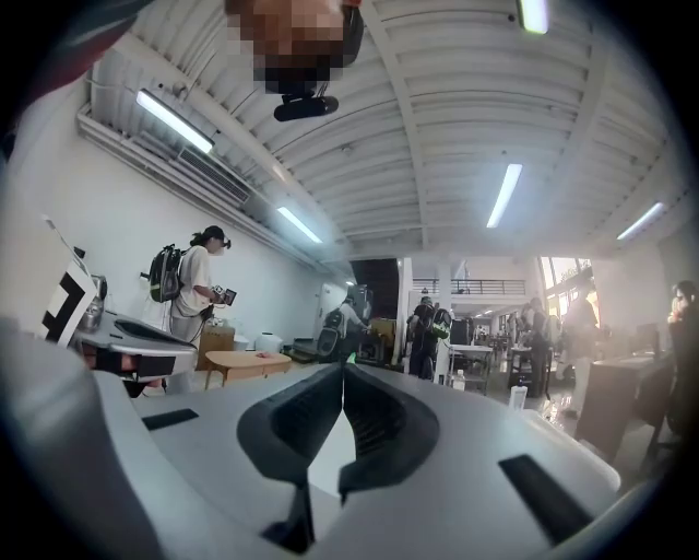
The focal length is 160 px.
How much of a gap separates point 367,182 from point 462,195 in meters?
1.36

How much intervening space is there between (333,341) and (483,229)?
3.35 meters

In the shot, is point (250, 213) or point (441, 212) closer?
point (441, 212)

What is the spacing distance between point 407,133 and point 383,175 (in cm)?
71.4

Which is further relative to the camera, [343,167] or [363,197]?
[363,197]

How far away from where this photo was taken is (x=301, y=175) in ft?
6.72

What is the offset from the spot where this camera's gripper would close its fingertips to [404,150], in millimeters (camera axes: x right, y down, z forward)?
(650, -1513, 1393)

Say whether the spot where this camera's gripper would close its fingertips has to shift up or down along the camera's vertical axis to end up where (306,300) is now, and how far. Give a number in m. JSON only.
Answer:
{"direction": "down", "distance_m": 0.525}

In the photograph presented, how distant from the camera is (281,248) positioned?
12.326ft

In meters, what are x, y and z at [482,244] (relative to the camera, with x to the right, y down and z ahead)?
(2.754, -0.748, 2.762)

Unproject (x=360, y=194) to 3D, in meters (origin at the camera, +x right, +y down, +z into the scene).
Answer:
(0.209, -1.304, 2.294)

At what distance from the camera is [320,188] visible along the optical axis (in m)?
2.28

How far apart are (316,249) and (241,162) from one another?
8.951 feet

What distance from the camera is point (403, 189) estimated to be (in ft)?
6.80

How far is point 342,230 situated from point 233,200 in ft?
6.92

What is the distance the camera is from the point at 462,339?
104.49 inches

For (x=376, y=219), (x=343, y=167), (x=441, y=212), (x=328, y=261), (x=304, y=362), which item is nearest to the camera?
(x=343, y=167)

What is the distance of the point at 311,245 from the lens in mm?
4058

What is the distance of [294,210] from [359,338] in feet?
9.08

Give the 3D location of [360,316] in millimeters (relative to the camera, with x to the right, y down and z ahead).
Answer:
(325, 830, 3780)

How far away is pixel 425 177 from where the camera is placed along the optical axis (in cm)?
178.7

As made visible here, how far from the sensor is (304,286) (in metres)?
4.78

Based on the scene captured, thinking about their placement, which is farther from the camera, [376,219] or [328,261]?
[328,261]

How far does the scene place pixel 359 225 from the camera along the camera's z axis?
10.167 ft

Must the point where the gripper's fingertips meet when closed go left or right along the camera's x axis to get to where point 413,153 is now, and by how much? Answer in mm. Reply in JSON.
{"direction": "right", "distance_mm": 695}

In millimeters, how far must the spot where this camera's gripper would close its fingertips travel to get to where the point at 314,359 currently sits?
4026

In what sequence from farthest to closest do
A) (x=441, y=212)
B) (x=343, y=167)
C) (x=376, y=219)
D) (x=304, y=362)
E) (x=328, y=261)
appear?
1. (x=328, y=261)
2. (x=304, y=362)
3. (x=376, y=219)
4. (x=441, y=212)
5. (x=343, y=167)
